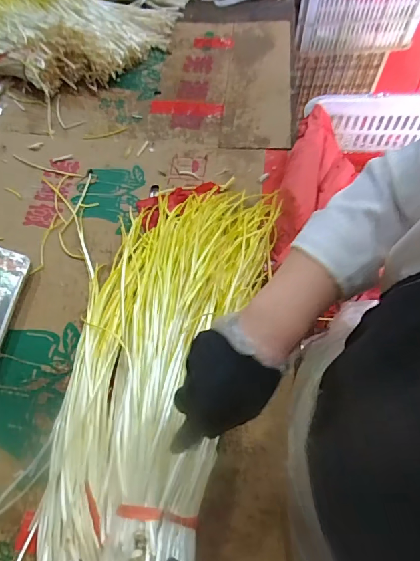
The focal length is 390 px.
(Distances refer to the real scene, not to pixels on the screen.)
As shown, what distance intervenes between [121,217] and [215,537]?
528mm

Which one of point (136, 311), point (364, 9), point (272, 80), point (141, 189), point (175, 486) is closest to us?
point (175, 486)

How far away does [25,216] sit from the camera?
742 mm

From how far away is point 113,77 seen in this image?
3.198ft

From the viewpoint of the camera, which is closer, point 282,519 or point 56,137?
point 282,519

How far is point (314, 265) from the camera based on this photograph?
37.1 centimetres

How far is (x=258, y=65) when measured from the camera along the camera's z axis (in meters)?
1.028

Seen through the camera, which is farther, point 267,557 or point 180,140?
point 180,140

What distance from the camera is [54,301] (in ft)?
2.134

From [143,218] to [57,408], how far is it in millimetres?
364

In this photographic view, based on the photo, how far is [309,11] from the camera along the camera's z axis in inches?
53.46

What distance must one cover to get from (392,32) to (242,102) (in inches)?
37.23

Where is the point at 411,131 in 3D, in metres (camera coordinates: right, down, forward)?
(0.438, -0.329, 0.870)

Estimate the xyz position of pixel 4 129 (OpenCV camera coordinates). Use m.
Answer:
(-0.493, -0.362, 0.872)

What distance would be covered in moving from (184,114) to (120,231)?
1.258 feet

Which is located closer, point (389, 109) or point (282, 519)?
point (282, 519)

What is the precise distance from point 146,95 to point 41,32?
0.277 meters

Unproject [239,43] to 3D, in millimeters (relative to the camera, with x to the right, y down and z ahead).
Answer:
(81, -674, 1079)

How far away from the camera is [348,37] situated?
4.848 ft

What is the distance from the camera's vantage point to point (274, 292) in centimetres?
36.6

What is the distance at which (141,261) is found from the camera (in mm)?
664

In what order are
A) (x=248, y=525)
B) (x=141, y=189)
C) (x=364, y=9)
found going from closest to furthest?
(x=248, y=525) → (x=141, y=189) → (x=364, y=9)

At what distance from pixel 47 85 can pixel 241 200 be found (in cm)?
57.9
